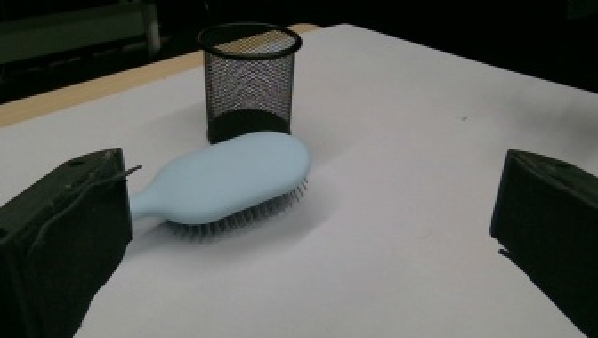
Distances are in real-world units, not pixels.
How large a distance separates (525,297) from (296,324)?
151mm

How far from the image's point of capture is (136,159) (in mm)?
339

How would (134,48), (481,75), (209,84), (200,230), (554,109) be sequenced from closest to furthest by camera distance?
1. (200,230)
2. (209,84)
3. (554,109)
4. (481,75)
5. (134,48)

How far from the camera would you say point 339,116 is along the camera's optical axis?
0.430m

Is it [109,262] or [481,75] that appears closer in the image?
[109,262]

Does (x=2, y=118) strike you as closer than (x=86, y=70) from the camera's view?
Yes

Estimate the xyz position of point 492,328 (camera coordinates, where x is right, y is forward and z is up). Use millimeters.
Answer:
(114, 233, -95)

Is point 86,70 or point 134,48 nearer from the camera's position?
point 86,70

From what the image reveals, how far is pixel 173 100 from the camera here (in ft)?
1.419

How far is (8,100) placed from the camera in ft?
5.309

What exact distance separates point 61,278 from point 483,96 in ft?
1.746

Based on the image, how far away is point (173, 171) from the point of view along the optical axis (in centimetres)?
26.7

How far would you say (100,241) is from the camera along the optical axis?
0.257ft

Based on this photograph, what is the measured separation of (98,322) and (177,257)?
0.195ft

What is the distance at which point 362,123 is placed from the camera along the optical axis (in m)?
0.422

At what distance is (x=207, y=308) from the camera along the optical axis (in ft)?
0.742

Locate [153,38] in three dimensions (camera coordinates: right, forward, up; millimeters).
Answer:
(-680, 1765, 614)

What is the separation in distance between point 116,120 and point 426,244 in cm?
31.9

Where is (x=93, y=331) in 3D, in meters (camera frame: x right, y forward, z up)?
(-0.113, 0.208, -0.090)

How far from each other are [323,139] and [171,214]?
7.37 inches

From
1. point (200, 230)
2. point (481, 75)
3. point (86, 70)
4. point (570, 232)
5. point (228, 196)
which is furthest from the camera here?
point (86, 70)

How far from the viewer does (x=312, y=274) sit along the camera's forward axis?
253mm

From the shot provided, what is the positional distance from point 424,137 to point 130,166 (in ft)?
0.955
